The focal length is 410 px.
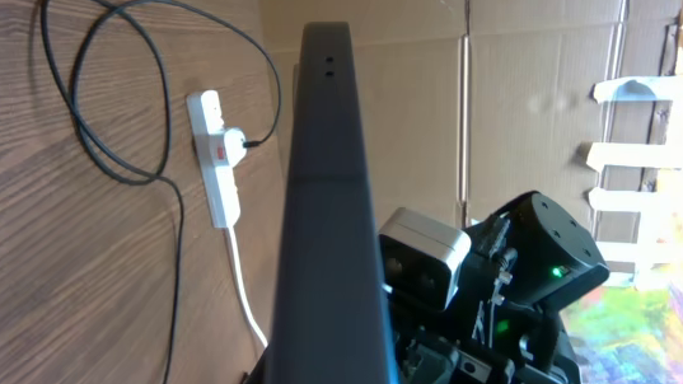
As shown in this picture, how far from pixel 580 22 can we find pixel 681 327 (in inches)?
32.57

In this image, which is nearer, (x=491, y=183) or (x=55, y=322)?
(x=55, y=322)

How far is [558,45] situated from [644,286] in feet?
2.130

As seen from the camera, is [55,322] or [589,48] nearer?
[55,322]

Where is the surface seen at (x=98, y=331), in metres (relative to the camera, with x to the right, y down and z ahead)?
(-0.228, 0.130, 0.384)

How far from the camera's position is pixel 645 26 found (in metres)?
0.822

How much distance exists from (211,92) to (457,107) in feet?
1.841

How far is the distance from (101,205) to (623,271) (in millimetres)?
1140

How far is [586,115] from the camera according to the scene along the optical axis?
897mm

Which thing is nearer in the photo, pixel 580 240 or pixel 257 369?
pixel 257 369

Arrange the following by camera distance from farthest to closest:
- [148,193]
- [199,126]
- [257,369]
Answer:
1. [199,126]
2. [148,193]
3. [257,369]

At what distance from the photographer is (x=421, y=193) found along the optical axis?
1006 mm

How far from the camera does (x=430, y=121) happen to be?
3.089 ft

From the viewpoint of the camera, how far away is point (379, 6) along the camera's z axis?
2.855 feet

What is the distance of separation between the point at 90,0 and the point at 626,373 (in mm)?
1441

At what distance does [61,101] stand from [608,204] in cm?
106.5

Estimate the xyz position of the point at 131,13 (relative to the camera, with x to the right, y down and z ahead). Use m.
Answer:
(-0.234, -0.199, 0.450)

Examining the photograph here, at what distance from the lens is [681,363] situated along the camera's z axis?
110.7 cm

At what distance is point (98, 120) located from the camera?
15.53 inches

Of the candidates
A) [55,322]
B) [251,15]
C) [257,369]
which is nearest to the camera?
[257,369]

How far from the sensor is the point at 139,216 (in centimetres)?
45.2

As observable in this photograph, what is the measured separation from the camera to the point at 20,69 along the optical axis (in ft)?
1.023

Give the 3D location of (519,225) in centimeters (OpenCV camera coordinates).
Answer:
(11.3, 2.1, 26.4)
